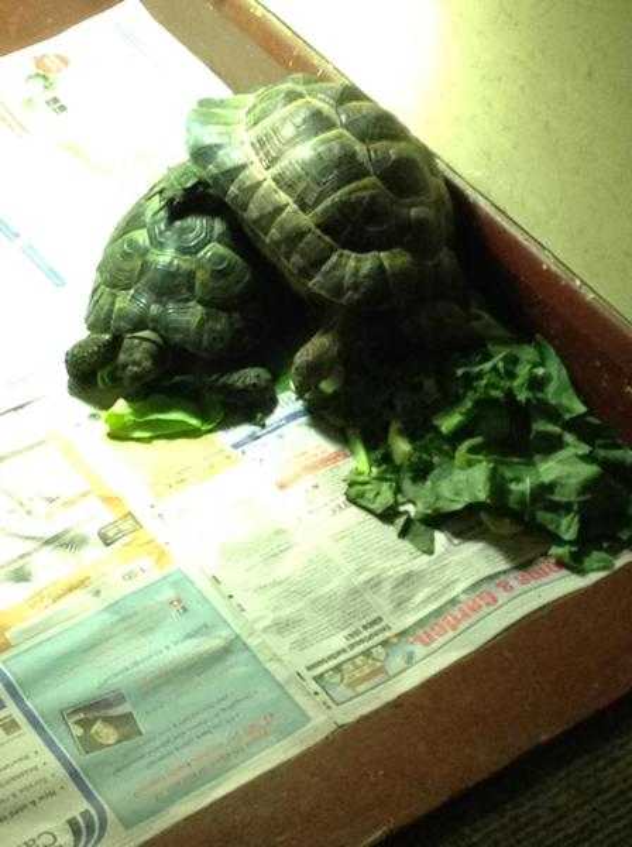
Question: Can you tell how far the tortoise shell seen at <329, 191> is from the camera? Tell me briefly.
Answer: Approximately 95.7 cm.

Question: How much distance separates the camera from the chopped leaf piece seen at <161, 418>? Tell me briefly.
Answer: Estimated at 101.2 cm.

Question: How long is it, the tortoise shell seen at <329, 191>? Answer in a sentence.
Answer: I'd guess 18.4 cm.

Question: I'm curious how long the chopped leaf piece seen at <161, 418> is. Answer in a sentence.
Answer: I'd guess 7.2 cm.

